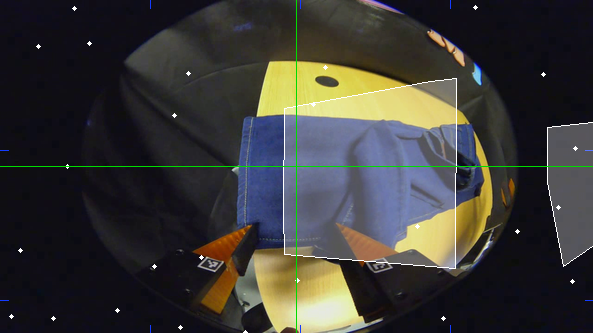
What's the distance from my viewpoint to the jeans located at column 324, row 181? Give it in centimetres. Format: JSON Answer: {"answer_cm": 17.0}
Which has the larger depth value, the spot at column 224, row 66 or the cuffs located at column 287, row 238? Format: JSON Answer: {"answer": "spot at column 224, row 66"}
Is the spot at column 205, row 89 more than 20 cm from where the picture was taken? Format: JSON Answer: {"answer": true}
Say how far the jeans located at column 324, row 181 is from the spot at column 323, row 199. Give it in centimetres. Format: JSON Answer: {"answer_cm": 2.5}
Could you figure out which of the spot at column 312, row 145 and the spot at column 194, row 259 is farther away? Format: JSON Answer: {"answer": "spot at column 312, row 145"}
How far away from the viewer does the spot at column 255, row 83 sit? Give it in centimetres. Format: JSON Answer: {"answer_cm": 37.8}
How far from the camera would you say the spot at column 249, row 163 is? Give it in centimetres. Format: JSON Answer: {"answer_cm": 17.3}
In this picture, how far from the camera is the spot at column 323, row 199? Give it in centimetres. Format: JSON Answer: {"answer_cm": 16.2}
